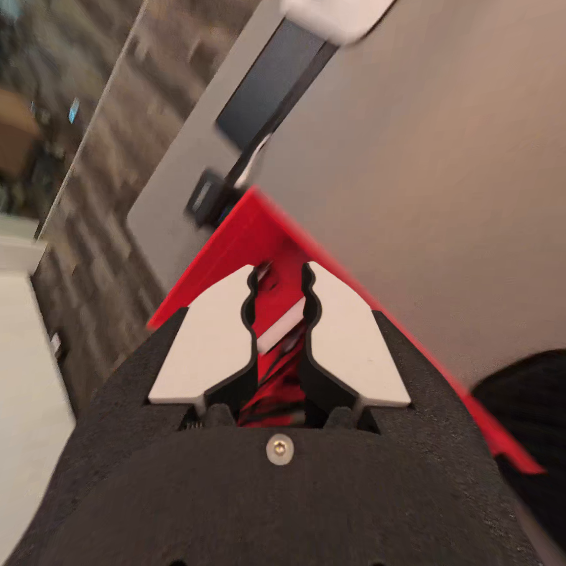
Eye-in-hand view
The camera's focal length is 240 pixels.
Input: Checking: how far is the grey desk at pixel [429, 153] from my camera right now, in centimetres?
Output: 25.3 centimetres.
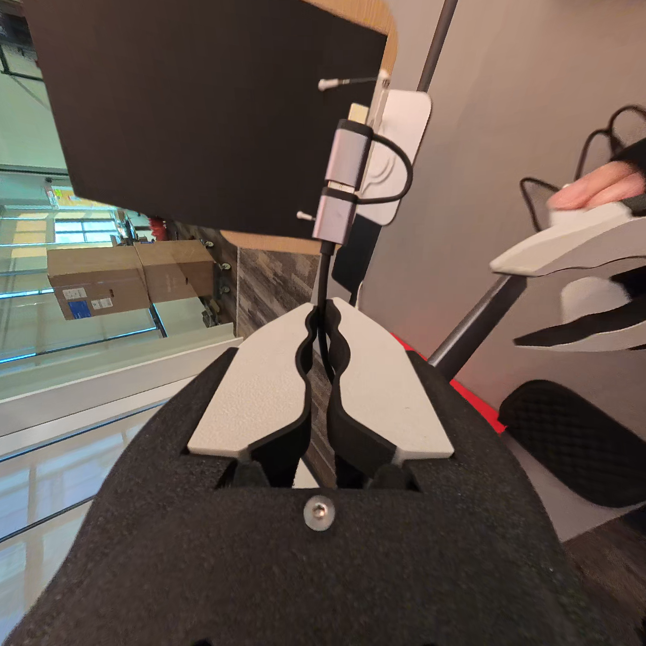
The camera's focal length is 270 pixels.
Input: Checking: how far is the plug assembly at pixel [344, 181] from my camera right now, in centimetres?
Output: 11.9 centimetres.
